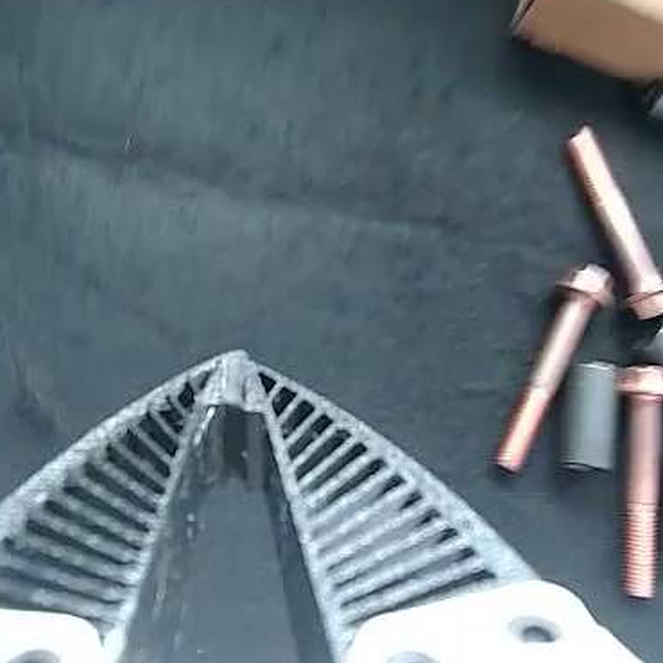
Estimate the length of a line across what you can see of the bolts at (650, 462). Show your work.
True span: about 7.0 cm
Edges: (648, 366), (654, 591)
Span in pixels = sqrt((654 - 648)^2 + (591 - 366)^2) = 225 px
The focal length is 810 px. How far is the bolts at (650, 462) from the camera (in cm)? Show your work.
Distance = focal length * true span / span in pixels = 810 * 7.0 / 225 = 25.2 cm
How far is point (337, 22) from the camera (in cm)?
28.7
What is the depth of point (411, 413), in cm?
25.6
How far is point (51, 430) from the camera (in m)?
0.239
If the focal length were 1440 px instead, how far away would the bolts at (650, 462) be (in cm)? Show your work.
Distance = focal length * true span / span in pixels = 1440 * 7.0 / 225 = 44.8 cm
